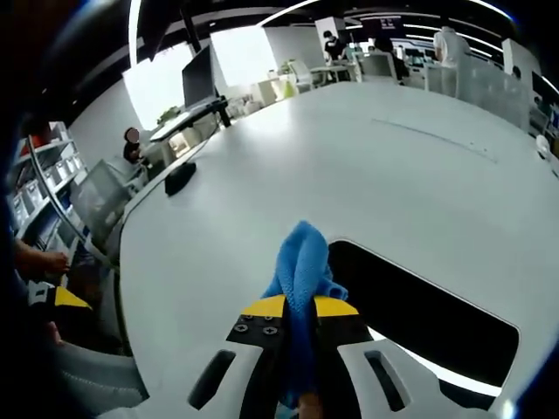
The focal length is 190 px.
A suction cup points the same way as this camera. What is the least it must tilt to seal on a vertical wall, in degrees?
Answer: 42
